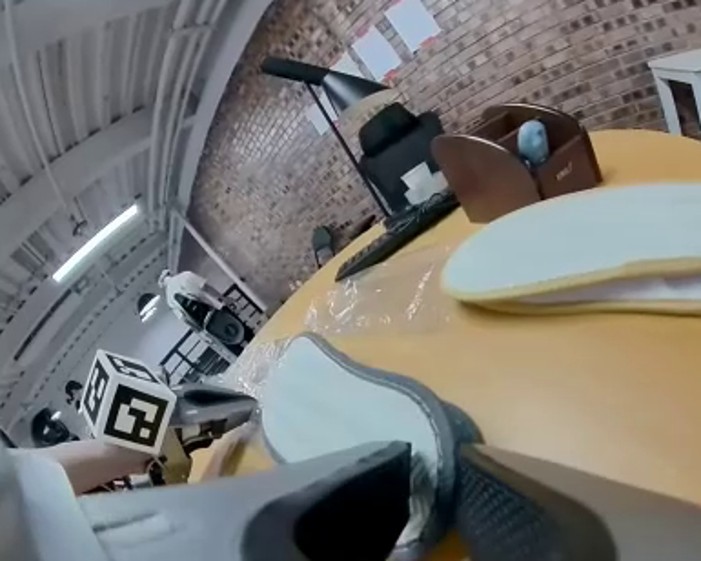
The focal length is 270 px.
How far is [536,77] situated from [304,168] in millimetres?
1885

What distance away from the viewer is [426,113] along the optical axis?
4.246 ft

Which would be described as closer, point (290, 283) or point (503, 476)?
point (503, 476)

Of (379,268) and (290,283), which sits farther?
(290,283)

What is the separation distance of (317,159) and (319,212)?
533 millimetres

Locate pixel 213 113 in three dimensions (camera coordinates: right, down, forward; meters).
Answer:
(-1.441, -1.648, 2.608)

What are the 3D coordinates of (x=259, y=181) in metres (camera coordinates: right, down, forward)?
(-0.964, -1.016, 2.885)

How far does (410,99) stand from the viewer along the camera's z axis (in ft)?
4.998

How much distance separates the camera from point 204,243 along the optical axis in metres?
4.562

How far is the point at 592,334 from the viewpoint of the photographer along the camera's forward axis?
10.8 cm

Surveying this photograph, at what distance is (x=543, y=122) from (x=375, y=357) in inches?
12.16

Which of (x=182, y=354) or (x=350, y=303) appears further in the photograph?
(x=182, y=354)

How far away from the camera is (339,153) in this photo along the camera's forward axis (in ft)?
6.925

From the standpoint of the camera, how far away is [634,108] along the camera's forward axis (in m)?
0.767

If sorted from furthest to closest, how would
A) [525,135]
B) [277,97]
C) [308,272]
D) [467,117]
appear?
[308,272], [277,97], [467,117], [525,135]

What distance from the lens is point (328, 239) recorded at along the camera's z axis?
2.611 m

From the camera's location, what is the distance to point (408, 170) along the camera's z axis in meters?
1.439

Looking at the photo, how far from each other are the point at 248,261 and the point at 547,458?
14.616ft

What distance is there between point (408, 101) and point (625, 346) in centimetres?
185.7

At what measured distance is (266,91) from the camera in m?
2.102

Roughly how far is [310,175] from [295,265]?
1364mm

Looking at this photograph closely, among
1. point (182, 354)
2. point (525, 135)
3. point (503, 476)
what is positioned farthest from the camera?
point (182, 354)

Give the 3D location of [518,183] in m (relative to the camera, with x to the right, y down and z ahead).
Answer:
(0.149, -0.095, 0.217)
